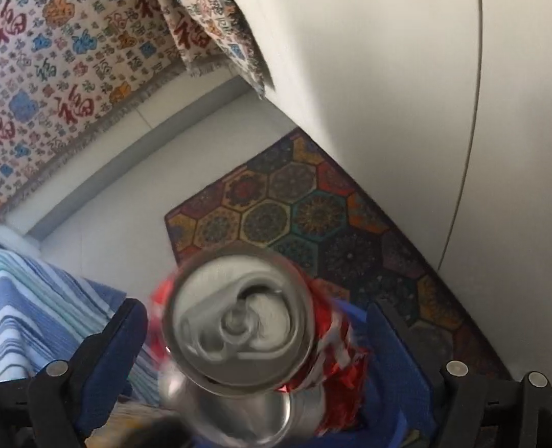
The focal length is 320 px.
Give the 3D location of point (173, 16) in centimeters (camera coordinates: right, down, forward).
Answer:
(-26.4, -55.3, 67.7)

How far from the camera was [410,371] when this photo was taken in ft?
0.24

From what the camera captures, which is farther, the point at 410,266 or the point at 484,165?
the point at 410,266

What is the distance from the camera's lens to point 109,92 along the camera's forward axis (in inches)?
31.42

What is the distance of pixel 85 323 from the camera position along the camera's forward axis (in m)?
0.34

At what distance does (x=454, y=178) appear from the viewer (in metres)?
0.30

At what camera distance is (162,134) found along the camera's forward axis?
1.00 m

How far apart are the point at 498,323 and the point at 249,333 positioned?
1.412 feet

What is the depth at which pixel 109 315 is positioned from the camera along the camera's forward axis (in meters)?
0.44

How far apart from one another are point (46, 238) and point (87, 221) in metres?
0.25

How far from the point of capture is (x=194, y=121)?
103.3 cm

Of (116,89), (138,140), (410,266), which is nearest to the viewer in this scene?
(410,266)

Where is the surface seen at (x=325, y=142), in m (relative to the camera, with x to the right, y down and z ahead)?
(0.104, -0.169, 0.640)

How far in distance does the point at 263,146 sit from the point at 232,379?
0.85 metres

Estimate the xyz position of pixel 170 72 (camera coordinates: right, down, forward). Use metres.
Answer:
(-0.321, -0.469, 0.859)

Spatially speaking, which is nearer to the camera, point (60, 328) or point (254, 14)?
point (60, 328)

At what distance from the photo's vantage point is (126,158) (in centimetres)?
98.9

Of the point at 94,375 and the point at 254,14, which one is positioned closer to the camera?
the point at 94,375

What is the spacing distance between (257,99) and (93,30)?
59.5cm

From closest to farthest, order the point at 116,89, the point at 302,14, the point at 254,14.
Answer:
1. the point at 302,14
2. the point at 254,14
3. the point at 116,89

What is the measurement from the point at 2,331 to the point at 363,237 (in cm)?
63.9

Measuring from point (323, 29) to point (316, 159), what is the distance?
471mm

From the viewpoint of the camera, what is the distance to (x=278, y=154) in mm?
863
